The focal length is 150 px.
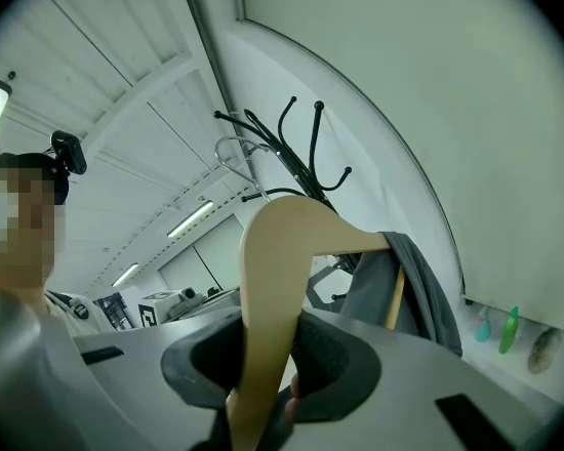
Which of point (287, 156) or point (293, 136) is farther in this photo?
point (293, 136)

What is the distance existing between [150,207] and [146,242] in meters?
1.23

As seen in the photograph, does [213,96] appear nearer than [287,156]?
No

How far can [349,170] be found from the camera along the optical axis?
44.3 cm

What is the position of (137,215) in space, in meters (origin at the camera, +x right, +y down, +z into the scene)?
(-2.390, -0.175, 1.979)

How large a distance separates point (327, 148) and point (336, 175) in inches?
5.91

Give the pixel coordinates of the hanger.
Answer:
[274, 296]

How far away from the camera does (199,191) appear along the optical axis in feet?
8.49

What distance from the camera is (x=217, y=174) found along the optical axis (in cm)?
261.0

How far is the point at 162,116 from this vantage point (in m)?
1.08

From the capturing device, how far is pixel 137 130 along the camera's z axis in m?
1.00

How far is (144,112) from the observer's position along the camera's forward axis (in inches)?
35.36

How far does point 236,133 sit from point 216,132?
10.39 inches

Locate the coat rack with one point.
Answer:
[294,157]

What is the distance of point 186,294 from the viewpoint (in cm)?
22.5

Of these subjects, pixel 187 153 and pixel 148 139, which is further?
pixel 187 153

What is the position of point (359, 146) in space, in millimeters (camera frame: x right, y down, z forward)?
(280, -284, 497)

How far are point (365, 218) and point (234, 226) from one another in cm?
404.6

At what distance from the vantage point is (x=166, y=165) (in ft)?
5.52
